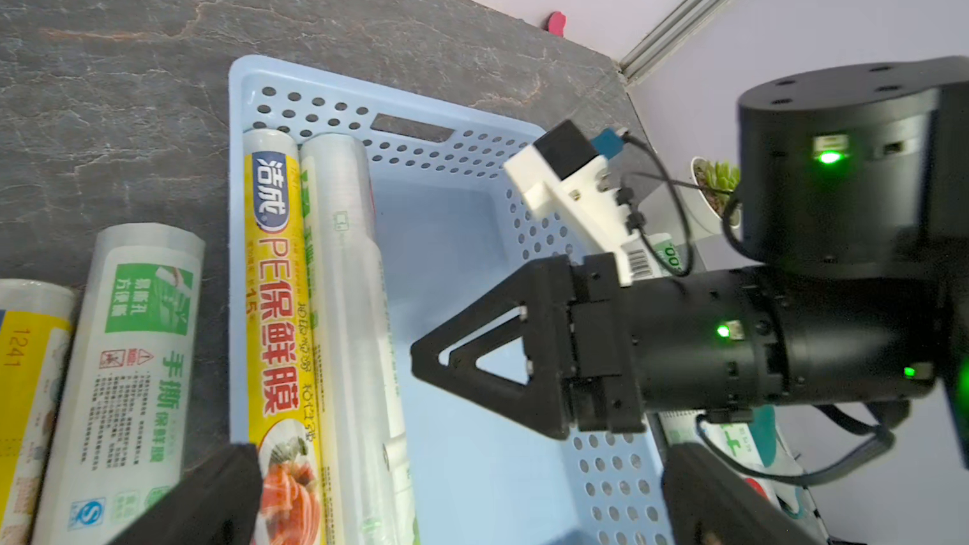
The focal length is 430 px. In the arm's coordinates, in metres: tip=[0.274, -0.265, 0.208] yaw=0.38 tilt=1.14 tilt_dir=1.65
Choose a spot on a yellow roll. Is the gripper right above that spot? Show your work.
Yellow roll: at (277, 350)
Where the gripper would land: (278, 497)
Error right in the image ≈ -0.014 m
Error up in the image ≈ 0.062 m
Image right, in the arm's axes = (cos(yaw), sin(yaw)) = (cos(0.38), sin(0.38)) = (0.929, 0.371)
Image up, in the arm's axes = (-sin(yaw), cos(yaw)) = (-0.371, 0.929)
Move = error right * image right + error up * image up = -0.014 * (0.929, 0.371) + 0.062 * (-0.371, 0.929) = (-0.036, 0.052) m
Target = tip + move = (0.274, -0.265) + (-0.036, 0.052) = (0.238, -0.213) m
Distance to move = sqrt((-0.036)^2 + 0.052^2) = 0.063 m
Lined up (within 0.02 m)? 0.063 >= 0.02, so no
